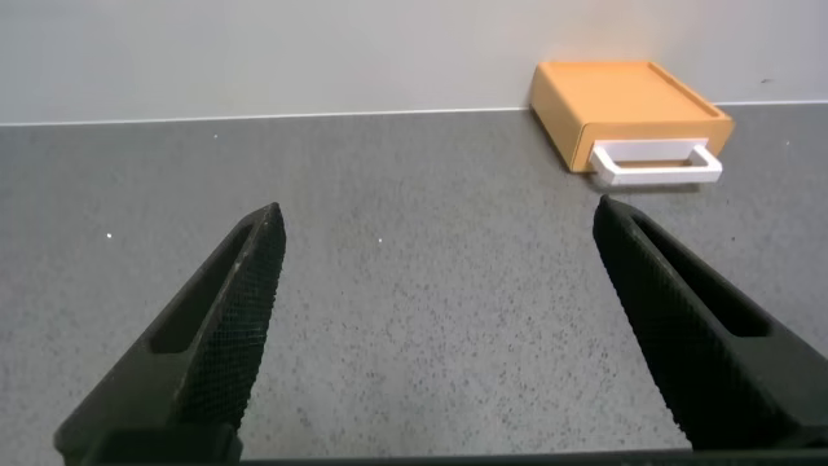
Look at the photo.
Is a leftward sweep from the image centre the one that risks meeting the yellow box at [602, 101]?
No
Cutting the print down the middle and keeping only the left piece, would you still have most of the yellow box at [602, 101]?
No
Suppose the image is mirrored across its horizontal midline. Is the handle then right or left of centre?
Right
